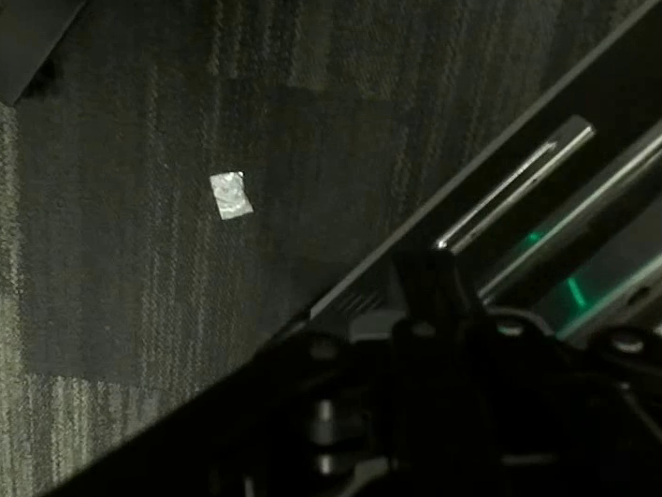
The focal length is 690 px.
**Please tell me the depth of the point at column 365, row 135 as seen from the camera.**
109.5 centimetres

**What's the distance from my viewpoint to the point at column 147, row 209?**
114.6 centimetres

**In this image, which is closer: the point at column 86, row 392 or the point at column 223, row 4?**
The point at column 223, row 4

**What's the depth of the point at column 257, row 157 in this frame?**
111.3 centimetres

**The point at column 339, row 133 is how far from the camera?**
109.5 centimetres

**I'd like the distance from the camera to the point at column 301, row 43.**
105.6 centimetres

